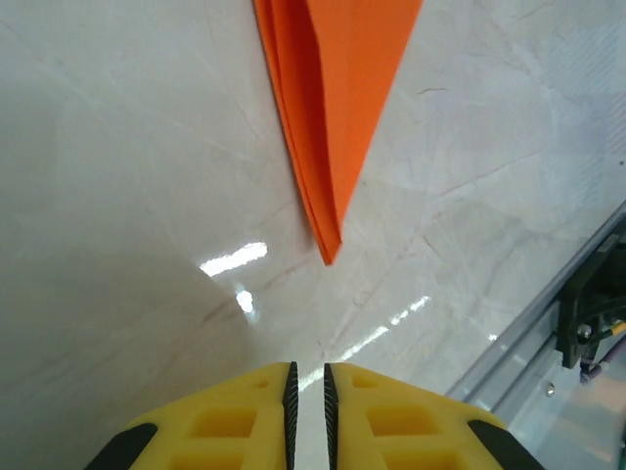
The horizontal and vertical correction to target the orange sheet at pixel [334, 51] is 0.6 centimetres right and 7.2 centimetres up.
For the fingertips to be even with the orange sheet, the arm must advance 4.0 centimetres.
